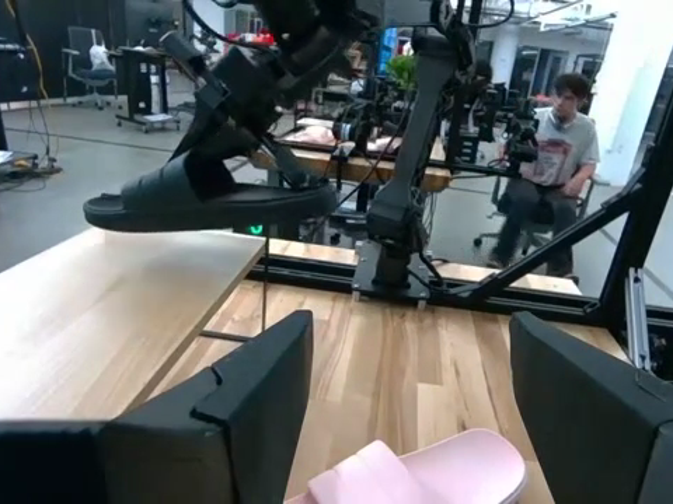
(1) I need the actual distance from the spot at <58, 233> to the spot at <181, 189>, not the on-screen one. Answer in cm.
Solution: 304.4cm
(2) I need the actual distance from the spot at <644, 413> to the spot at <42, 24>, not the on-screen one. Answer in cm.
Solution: 589.0cm
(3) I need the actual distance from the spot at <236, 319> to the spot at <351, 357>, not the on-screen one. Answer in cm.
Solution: 18.1cm
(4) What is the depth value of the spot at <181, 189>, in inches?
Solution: 17.5in
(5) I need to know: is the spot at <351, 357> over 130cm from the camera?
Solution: no
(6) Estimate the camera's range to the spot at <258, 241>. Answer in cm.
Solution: 55.9cm
